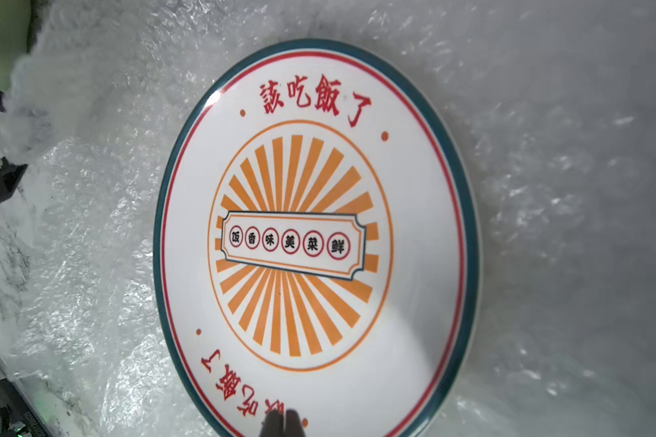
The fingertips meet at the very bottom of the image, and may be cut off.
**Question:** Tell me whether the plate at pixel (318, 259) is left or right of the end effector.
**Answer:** Right

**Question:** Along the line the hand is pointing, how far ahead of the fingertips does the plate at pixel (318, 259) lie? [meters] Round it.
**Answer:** 0.08 m

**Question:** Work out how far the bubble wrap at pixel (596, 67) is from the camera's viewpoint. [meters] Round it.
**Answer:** 0.10 m

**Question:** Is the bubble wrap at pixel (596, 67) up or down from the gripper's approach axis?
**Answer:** Up

